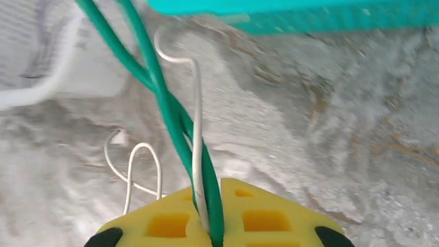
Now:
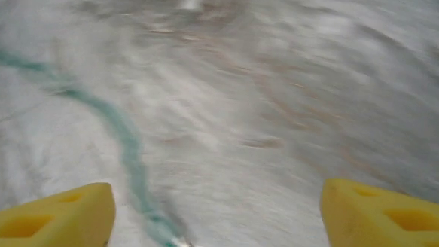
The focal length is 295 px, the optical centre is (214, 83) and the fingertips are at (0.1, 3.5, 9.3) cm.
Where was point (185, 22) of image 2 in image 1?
[116, 157]
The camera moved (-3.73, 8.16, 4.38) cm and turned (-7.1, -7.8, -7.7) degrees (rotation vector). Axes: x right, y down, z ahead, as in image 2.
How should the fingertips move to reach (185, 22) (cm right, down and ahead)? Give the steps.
In image 1: (116, 157)
Lens distortion: small
Corrected for the turn = (116, 157) rotated by (7.1, 7.8, 7.7) degrees = (154, 107)
Shift in y = 107 - 22 = 85 px
Pixels from centre = 107 - 83 = 24 px
Depth = (focal length * move down - pixels from centre * move ahead) / shift = (295 * 8.16 - 24 * 4.38) / 85 = (2407.2 - 105.12) / 85 = 2302.08 / 85 = 27.1 cm
Right of the camera = (x - centre x) * depth / focal length = (185 - 214) * 27.1 / 295 = -2.7 cm
Down from the camera = (y - centre y) * depth / focal length = (22 - 83) * 27.1 / 295 = -5.6 cm
Offset = (right, down, depth) - fingertips = (-2.7, -5.6, 27.1) - (0.1, 3.5, 9.3) = (-2.8, -9.1, 17.8) cm
Would the fingertips close on that exact spot? no
